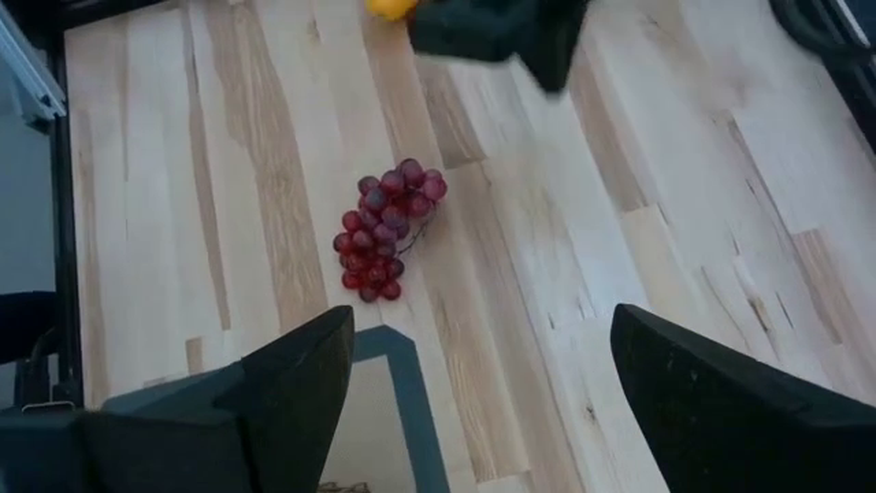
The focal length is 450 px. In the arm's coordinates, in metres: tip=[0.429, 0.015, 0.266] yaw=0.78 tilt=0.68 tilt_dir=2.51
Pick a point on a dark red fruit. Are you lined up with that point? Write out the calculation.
Dark red fruit: pixel (390, 292)
Spot straight below the gripper: (496, 372)
Offset right in the image: about -0.088 m
Offset up in the image: about 0.065 m
Image right, in the arm's axes = (cos(yaw), sin(yaw)) = (cos(0.78), sin(0.78)) = (0.711, 0.703)
Image up, in the arm's axes = (-sin(yaw), cos(yaw)) = (-0.703, 0.711)
Move = offset right * image right + offset up * image up = -0.088 * (0.711, 0.703) + 0.065 * (-0.703, 0.711) = (-0.108, -0.016) m
Goal = tip + move = (0.429, 0.015) + (-0.108, -0.016) = (0.321, -0.001) m
Distance to move = sqrt((-0.108)^2 + (-0.016)^2) = 0.109 m
Lined up (within 0.02 m)? 0.109 >= 0.02, so no
